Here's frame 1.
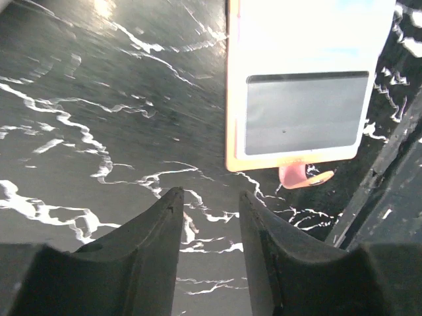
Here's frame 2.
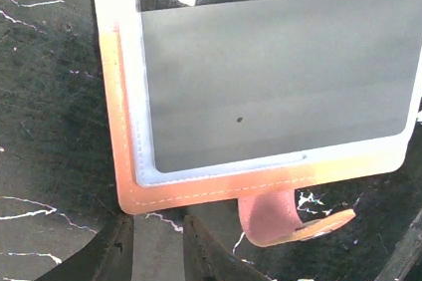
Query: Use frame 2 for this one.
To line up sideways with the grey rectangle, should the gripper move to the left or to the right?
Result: Right.
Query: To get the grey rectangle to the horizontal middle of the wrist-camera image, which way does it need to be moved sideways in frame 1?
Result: Left.
